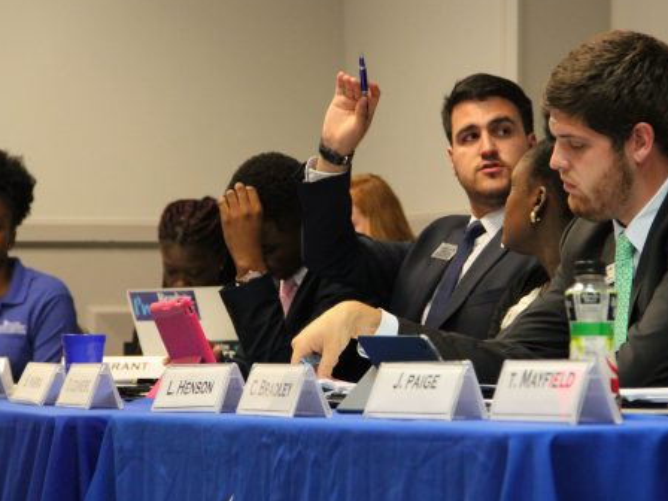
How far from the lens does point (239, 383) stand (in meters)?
3.65

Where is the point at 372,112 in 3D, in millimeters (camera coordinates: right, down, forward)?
(79, -287, 6120)

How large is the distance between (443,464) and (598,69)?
173cm

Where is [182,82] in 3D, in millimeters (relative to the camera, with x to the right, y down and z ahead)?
(-623, -691, 12141)

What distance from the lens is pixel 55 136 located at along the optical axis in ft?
38.5

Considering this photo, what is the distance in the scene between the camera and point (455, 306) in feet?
19.1

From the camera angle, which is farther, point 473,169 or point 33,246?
point 33,246

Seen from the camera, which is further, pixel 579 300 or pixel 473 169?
pixel 473 169

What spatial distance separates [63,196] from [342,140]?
5882 mm

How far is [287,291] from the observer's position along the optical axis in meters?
6.72

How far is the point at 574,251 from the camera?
4821 mm

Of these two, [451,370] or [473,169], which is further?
[473,169]

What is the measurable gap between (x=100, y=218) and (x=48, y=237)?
295 millimetres

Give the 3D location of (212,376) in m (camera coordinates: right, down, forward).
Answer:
(-0.15, 0.16, 3.67)

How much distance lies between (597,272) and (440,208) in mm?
7233

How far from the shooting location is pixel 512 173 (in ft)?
19.2

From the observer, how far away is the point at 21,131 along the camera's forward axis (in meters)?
11.6

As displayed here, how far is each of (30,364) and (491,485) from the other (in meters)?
2.10

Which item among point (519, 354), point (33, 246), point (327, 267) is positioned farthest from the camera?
point (33, 246)

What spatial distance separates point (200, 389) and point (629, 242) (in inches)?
37.3

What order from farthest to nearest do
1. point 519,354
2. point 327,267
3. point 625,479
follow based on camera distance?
point 327,267
point 519,354
point 625,479

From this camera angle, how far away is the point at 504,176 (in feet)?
20.6

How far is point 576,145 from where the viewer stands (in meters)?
4.42
